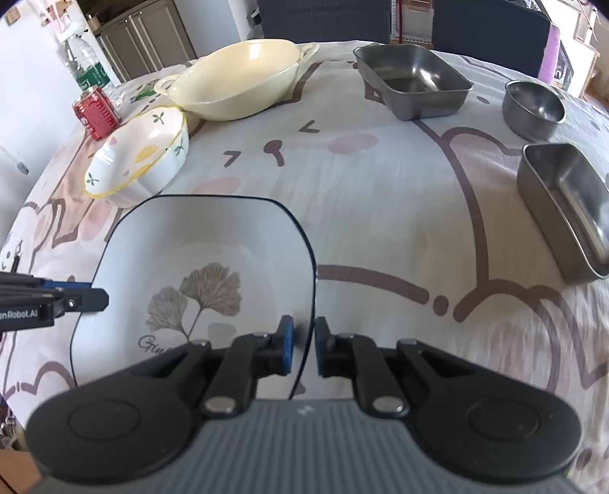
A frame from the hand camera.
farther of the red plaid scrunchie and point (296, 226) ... red plaid scrunchie not visible
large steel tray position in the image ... (413, 77)
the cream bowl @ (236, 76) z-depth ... 36.1 cm
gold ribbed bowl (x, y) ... not in this picture
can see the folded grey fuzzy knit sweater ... no
